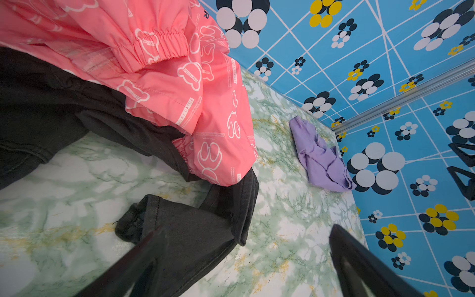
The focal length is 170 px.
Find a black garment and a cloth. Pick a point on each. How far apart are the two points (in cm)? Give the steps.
Black garment: pixel (53, 105), depth ≈ 21.5 cm
Cloth: pixel (320, 160), depth ≈ 60.2 cm
Gap across the image ≈ 53.1 cm
Depth gap = 60.2 − 21.5 = 38.7 cm
Distance = √(gap across the image² + depth gap²) = √(53.1² + 38.7²) = 65.7 cm
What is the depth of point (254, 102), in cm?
54.2
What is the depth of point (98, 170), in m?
0.235
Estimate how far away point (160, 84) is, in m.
0.200
